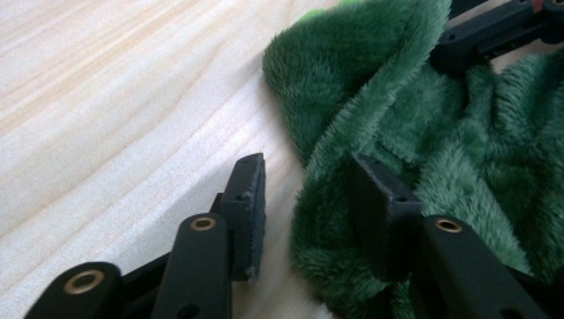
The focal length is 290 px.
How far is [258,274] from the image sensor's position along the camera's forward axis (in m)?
0.100

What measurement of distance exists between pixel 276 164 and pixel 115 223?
63 mm

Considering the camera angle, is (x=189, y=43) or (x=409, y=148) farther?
(x=189, y=43)

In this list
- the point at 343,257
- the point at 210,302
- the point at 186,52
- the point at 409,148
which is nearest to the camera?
the point at 210,302

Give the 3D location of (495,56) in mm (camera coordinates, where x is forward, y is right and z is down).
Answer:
(133, 99, -48)

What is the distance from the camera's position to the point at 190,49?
5.27 inches

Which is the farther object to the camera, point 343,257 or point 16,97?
point 16,97

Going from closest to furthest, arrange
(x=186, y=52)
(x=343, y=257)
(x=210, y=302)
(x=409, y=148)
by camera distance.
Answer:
(x=210, y=302) → (x=343, y=257) → (x=409, y=148) → (x=186, y=52)

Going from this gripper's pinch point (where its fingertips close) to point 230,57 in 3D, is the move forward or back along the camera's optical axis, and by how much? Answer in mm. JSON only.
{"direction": "forward", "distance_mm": 23}

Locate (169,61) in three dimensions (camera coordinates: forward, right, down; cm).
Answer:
(12.9, -5.1, -4.4)

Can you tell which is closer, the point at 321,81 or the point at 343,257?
the point at 343,257

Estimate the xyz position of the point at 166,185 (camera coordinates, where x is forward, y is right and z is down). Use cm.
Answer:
(10.9, -4.4, 1.0)

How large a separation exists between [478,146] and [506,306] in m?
0.094

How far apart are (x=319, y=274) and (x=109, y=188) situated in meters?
0.080

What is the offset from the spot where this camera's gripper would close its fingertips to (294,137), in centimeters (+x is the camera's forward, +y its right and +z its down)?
(1.0, -0.4, -1.7)

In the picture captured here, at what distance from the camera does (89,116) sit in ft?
0.373

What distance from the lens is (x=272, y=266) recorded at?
0.345 feet

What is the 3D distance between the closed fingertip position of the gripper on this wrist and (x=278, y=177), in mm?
12

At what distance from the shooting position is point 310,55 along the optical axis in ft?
0.403

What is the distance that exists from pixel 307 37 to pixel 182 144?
0.222 feet

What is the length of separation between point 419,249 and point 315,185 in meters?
0.035

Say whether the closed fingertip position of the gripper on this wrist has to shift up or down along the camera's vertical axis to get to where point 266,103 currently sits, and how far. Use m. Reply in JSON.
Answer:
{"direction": "up", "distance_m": 0.033}

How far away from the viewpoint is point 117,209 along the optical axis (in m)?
0.103

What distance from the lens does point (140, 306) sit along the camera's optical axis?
0.061m

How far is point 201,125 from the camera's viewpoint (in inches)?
4.75

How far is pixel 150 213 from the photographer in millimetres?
104

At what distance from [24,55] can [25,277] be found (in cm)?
8.9
